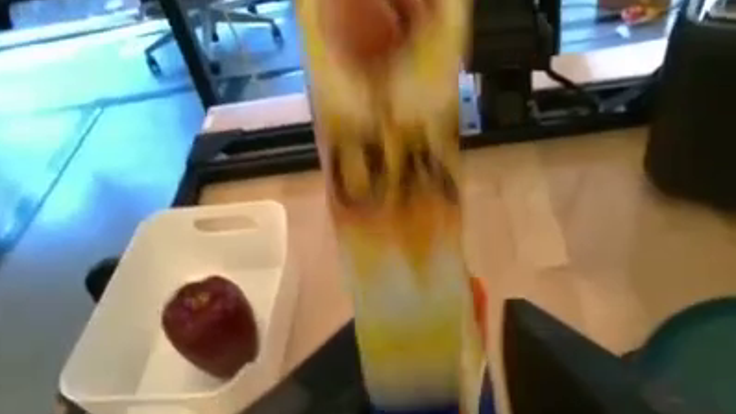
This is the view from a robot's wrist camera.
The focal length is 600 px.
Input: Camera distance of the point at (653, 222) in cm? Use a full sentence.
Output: In camera coordinates, the point at (653, 222) has a depth of 54.0 centimeters.
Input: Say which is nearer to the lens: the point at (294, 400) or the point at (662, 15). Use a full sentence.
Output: Weighing the point at (294, 400) against the point at (662, 15) for camera distance, the nearer is the point at (294, 400).
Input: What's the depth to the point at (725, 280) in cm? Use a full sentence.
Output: Relative to the camera, the point at (725, 280) sits at a depth of 47.8 centimeters.
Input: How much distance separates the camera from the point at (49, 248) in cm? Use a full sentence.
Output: From where the picture was taken, the point at (49, 248) is about 205.0 centimeters away.
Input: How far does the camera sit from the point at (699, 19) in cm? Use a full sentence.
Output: The camera is separated from the point at (699, 19) by 44.9 centimeters.
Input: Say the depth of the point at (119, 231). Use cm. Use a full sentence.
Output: The point at (119, 231) is at a depth of 205.5 centimeters.
